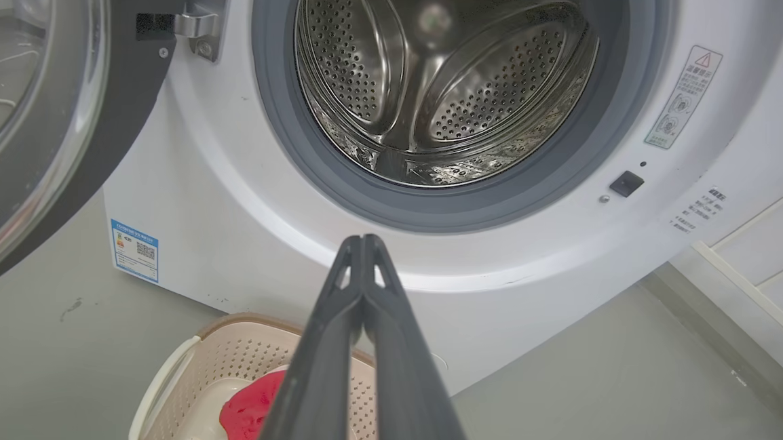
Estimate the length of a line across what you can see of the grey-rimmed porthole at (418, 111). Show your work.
Actual size ~ 33.8 cm
Edges: (266, 111), (637, 111)
Size in pixels = 637 - 266 = 371 px
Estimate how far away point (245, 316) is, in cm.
42.7
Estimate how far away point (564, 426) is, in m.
0.699
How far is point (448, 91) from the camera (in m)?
0.674
